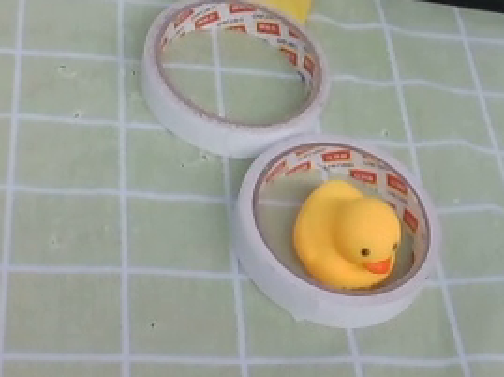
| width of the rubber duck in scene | 1.9 inches |
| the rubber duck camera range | 19.1 inches |
